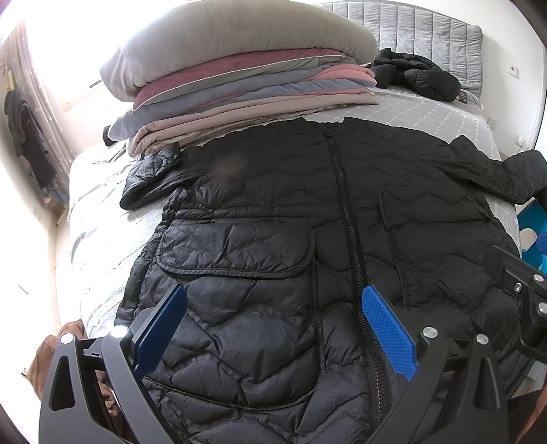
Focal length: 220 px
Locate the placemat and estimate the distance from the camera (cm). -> Not in this picture
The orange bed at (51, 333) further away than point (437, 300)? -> No orange bed in this image
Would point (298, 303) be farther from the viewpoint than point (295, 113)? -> No
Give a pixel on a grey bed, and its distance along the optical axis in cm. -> (434, 114), 59 cm
